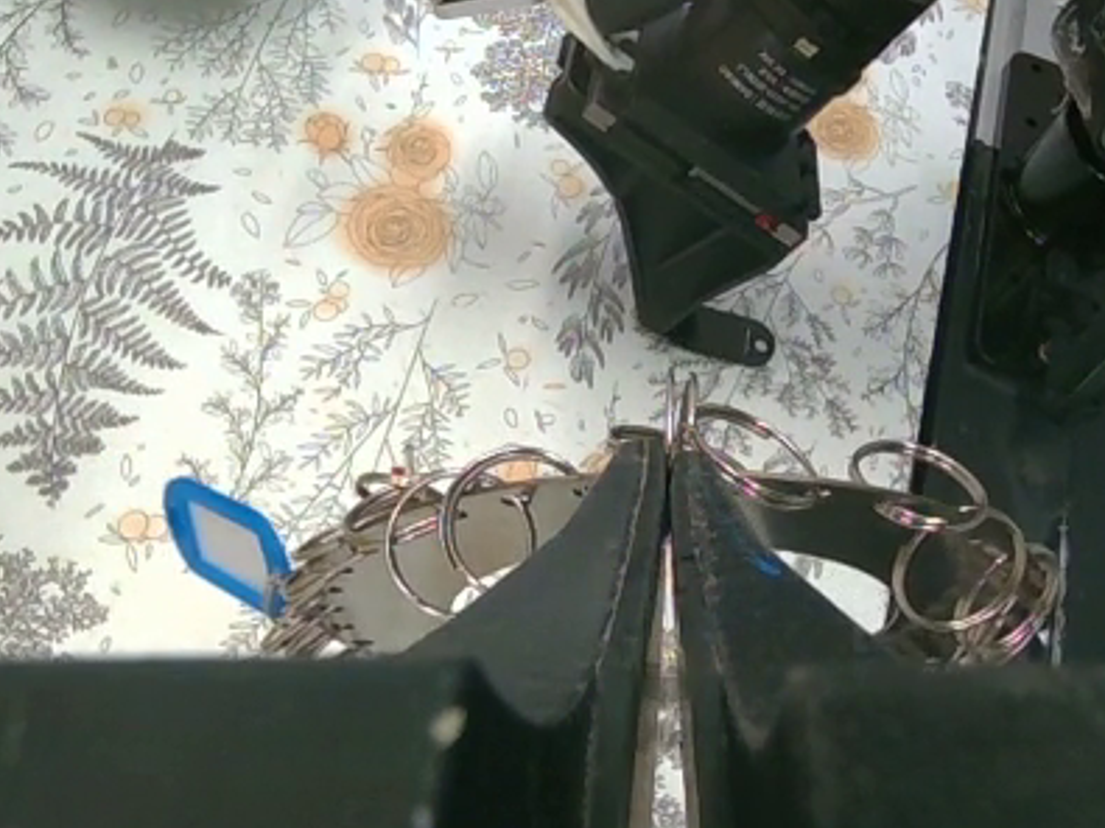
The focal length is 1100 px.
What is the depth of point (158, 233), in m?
0.43
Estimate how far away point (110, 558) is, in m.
0.37
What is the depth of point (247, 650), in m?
0.36
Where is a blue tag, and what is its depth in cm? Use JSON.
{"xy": [230, 544], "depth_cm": 37.8}
